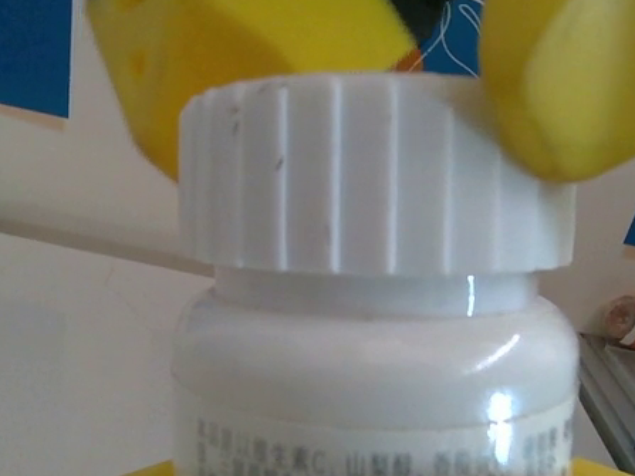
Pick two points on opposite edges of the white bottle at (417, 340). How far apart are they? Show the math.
Real size ≈ 4.1 cm
Edge pixels: (178, 340), (576, 340)
Size in the image = 576 - 178 = 398 px
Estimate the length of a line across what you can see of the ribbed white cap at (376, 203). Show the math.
Real size ≈ 1.6 cm
Edge pixels: (376, 74), (376, 274)
Size in the image = 274 - 74 = 200 px
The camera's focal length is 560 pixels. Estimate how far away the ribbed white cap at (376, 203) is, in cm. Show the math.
Distance from the camera = focal length · real size / size in the image = 560 · 1.6 / 200 = 4.5 cm
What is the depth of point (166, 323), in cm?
51.8
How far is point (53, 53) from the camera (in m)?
0.589
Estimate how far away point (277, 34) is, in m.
0.081
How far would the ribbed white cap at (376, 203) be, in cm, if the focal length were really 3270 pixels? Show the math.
Distance from the camera = focal length · real size / size in the image = 3270 · 1.6 / 200 = 26.2 cm
